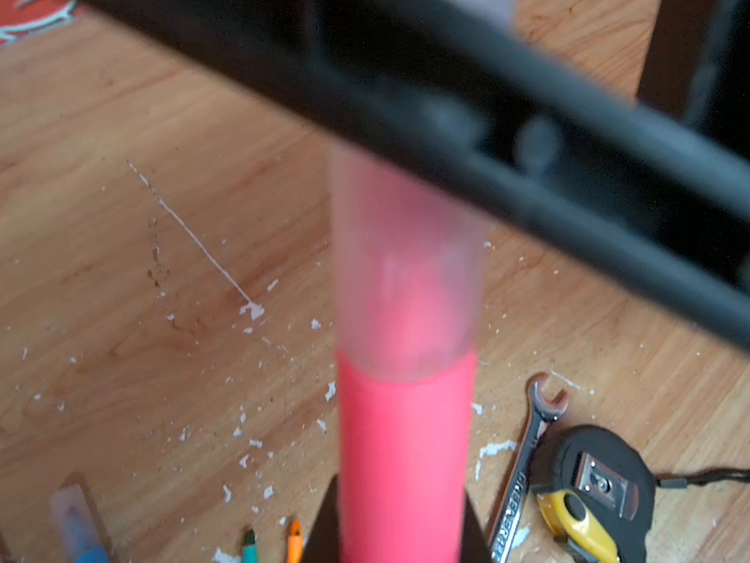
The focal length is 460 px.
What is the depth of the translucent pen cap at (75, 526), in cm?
24.4
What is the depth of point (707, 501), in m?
0.28
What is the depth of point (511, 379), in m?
0.31
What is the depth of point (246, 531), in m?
0.26
